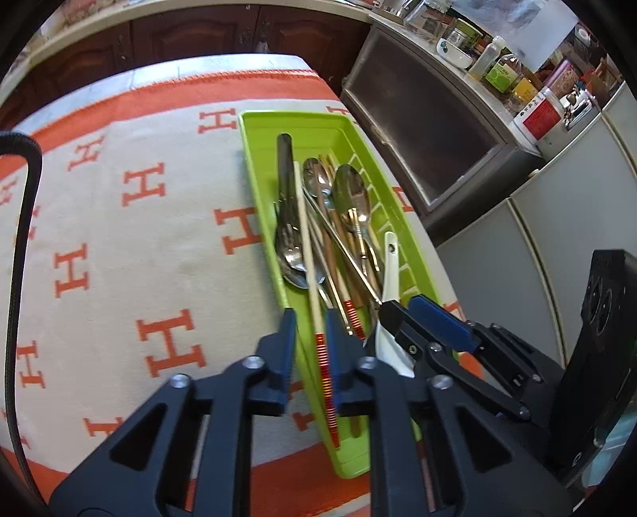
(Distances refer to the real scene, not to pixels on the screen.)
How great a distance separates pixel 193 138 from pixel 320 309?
0.761 ft

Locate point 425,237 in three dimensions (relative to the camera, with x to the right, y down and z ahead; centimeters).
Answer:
(13.3, -1.7, 26.8)

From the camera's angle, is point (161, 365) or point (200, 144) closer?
point (161, 365)

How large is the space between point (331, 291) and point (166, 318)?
5.33 inches

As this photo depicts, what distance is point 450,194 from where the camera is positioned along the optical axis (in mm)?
612

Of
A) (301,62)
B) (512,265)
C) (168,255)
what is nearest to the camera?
(168,255)

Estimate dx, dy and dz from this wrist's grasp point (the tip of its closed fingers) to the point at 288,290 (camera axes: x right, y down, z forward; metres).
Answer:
(-0.019, -0.004, 0.067)

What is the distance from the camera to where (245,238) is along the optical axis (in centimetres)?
20.9

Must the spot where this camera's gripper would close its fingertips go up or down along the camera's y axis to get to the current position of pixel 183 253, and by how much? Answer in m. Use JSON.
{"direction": "up", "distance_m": 0.034}

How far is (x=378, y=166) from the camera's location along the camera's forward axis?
230 mm

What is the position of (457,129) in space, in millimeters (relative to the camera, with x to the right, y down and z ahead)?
(398, -338, 528)

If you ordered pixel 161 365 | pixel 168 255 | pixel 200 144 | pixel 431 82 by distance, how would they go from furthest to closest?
pixel 431 82 → pixel 200 144 → pixel 168 255 → pixel 161 365

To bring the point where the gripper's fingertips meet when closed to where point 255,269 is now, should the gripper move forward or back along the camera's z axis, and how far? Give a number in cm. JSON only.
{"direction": "forward", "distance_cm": 6.9}

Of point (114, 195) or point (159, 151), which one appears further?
point (159, 151)

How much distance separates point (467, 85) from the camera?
0.419 meters

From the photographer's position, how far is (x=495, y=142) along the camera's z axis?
428 millimetres

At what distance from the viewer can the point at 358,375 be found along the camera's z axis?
0.074 m

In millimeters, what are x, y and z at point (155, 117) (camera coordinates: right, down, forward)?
(-206, -176, 238)

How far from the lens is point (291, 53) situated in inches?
25.97

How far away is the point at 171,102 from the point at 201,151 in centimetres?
12.8

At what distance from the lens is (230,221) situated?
21.1 centimetres

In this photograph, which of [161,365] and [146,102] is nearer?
[161,365]

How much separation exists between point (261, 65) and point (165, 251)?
0.392 m

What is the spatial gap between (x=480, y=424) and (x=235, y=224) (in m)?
0.216

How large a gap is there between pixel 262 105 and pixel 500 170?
0.555 metres

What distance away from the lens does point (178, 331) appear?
0.162 meters

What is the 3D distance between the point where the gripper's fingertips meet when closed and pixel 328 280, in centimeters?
7.3
